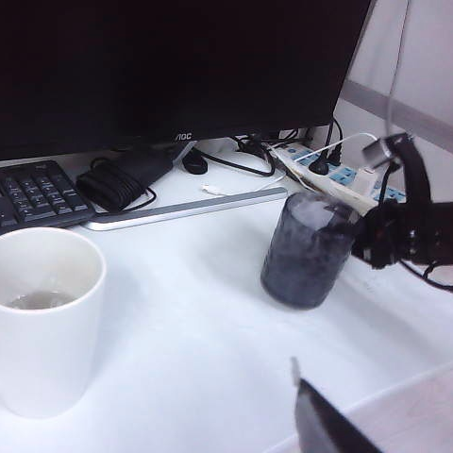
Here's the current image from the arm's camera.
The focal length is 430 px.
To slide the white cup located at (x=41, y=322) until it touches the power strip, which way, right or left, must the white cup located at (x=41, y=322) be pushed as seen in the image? Right.
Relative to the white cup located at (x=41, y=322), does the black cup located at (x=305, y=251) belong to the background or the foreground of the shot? The background.
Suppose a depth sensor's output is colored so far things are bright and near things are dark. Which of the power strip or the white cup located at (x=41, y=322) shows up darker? The white cup.
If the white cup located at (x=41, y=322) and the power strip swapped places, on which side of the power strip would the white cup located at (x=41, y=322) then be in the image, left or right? Right.
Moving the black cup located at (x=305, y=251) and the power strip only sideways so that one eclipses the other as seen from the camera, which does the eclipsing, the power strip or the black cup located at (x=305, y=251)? The black cup.
